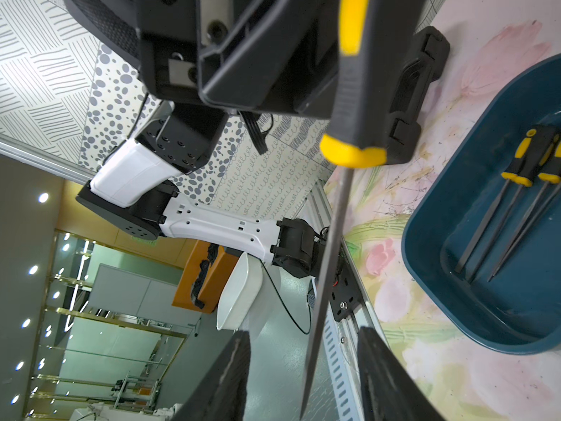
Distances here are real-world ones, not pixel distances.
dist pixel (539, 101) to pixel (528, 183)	8.7 cm
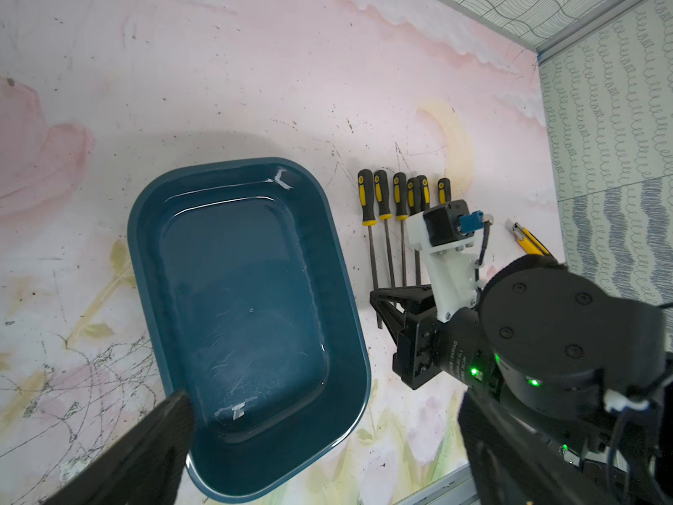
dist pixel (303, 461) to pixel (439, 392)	24.3 cm
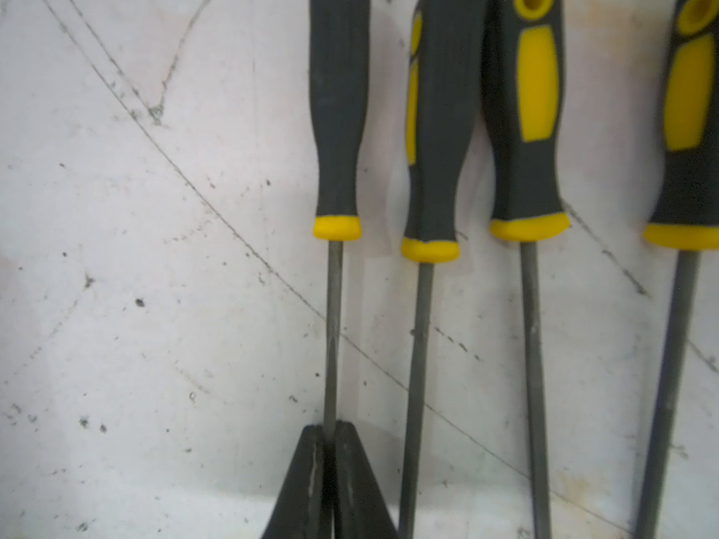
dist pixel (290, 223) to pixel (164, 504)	9.5 cm
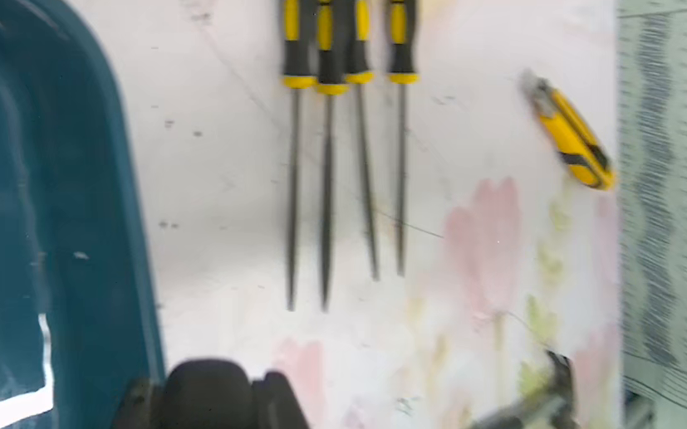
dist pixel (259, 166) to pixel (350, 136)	7.2 cm
